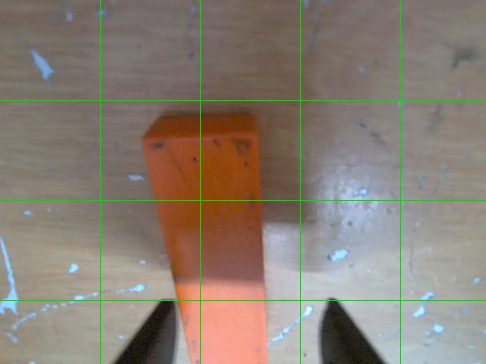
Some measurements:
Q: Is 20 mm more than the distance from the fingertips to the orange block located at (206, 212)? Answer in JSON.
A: {"value": false}
